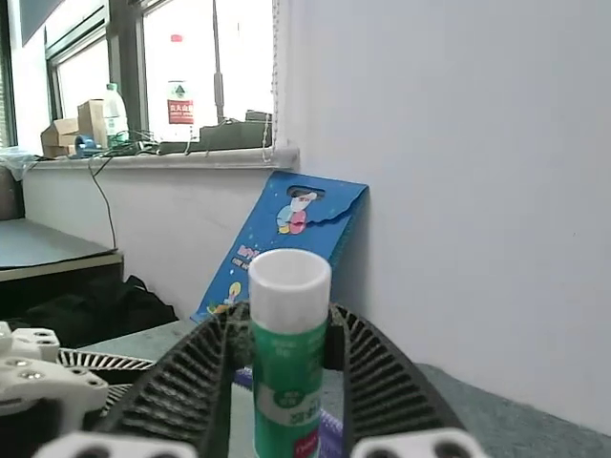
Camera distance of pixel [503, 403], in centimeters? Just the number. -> 45.6
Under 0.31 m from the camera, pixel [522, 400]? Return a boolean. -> False
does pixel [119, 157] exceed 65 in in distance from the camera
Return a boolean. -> False
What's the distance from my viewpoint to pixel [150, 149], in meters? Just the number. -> 1.169
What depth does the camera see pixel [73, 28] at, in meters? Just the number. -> 1.706
